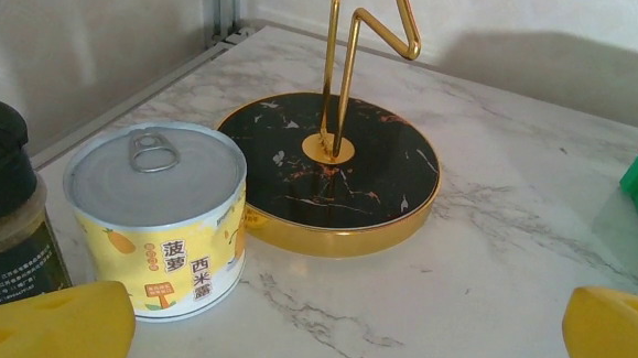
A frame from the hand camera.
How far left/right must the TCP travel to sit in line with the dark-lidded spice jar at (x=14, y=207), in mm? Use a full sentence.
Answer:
The lateral move that lines the hand up with the dark-lidded spice jar at (x=14, y=207) is 107 mm to the left.
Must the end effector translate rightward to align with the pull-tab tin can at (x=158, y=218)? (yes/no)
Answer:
No
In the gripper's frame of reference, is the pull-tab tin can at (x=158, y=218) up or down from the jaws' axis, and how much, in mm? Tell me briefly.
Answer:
It's 26 mm down in the gripper's frame.
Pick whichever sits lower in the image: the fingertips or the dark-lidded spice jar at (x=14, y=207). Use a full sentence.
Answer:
In the image, the fingertips appear lower than the dark-lidded spice jar at (x=14, y=207).
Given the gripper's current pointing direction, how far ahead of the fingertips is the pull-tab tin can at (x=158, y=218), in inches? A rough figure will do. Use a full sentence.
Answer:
Ignoring sideways offset, the pull-tab tin can at (x=158, y=218) is ahead of the fingertips along the tool axis by 3 in.
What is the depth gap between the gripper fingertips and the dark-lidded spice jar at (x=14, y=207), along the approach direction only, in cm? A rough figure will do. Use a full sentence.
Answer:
Only counting the approach direction, the dark-lidded spice jar at (x=14, y=207) is forward of the fingertip plane by 4 cm.
